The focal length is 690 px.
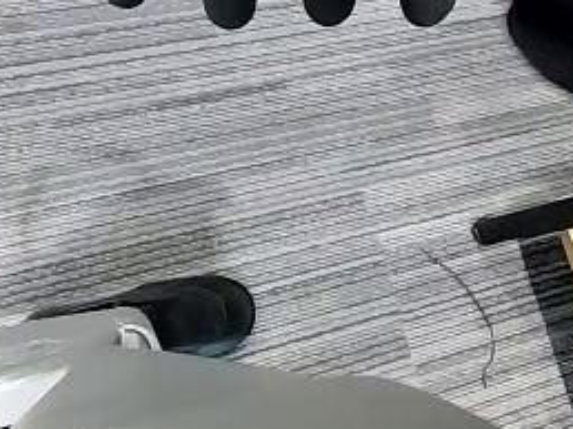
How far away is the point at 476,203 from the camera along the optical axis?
63.4cm

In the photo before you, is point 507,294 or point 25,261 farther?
point 507,294

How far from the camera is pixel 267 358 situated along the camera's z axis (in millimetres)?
569

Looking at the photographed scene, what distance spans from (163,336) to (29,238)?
0.13 meters

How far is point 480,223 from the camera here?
0.62 meters

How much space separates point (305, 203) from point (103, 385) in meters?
0.35

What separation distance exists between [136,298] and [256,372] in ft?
1.18

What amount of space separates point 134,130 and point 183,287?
0.14 meters

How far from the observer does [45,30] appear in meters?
0.56

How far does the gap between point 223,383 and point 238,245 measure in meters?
0.40

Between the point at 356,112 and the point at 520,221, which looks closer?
the point at 520,221

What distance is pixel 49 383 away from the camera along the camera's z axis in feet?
1.09

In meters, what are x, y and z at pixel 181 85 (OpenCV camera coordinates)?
(-0.091, -0.111, 0.584)

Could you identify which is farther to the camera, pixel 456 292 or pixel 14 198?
pixel 456 292

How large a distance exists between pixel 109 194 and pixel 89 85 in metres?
0.09

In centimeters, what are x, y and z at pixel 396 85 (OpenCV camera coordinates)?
(10.1, -11.9, 63.2)

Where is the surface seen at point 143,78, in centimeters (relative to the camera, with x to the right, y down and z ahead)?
(-12.2, -11.5, 57.7)

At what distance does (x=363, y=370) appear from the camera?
0.59 m

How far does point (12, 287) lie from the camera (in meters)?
0.53

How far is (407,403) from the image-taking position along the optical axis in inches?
5.70

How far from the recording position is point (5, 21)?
0.56 meters
